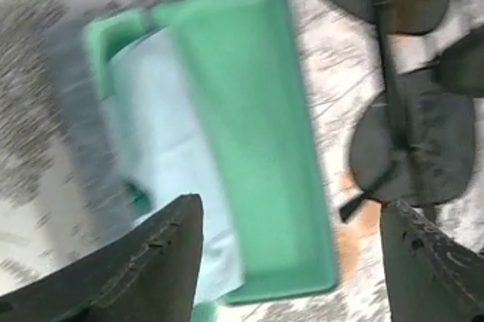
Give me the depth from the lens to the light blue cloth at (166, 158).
0.256 m.

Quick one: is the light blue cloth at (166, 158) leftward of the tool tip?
Yep.

